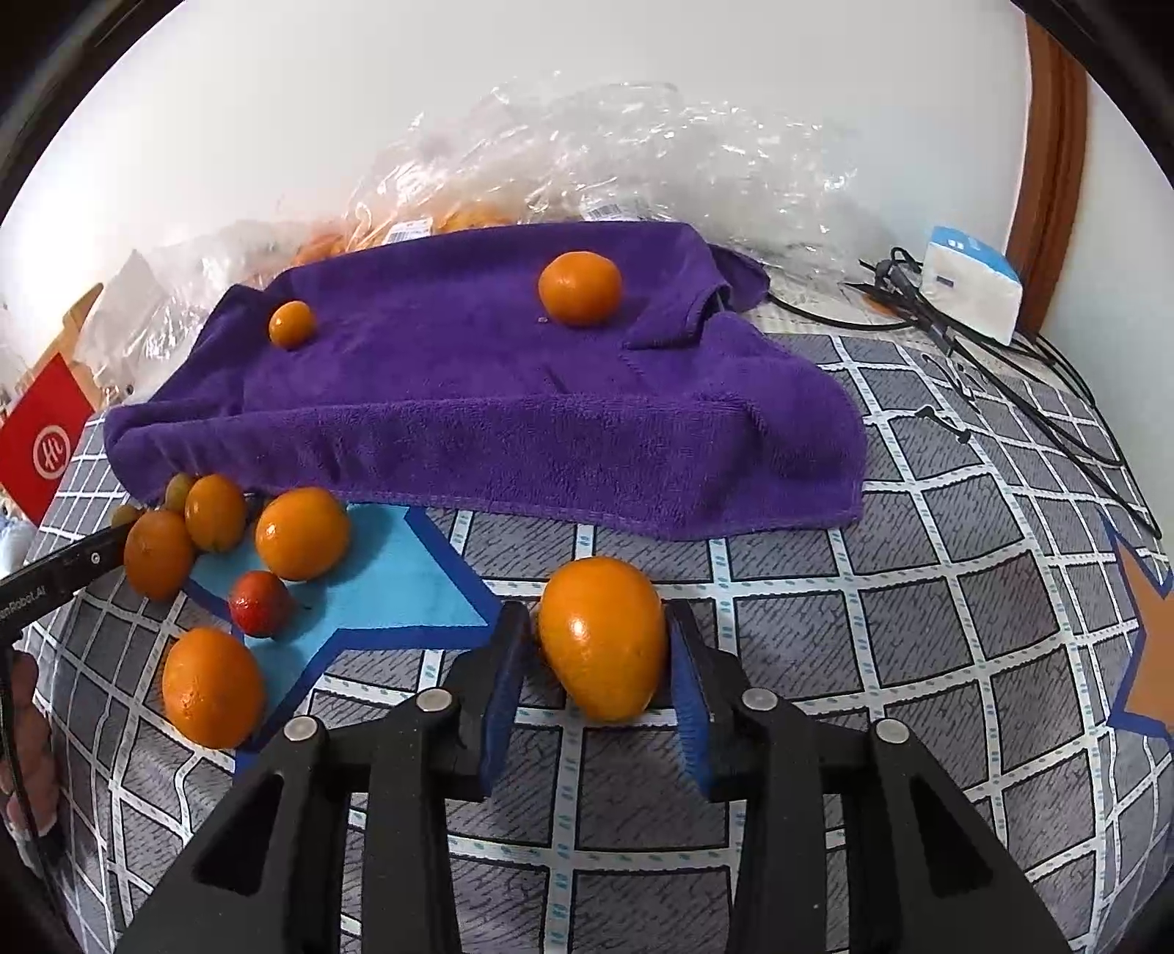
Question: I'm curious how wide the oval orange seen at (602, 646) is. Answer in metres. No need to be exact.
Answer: 0.03

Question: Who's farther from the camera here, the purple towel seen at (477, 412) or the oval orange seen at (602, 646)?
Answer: purple towel

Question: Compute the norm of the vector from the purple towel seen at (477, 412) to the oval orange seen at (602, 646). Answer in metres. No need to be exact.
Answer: 0.08

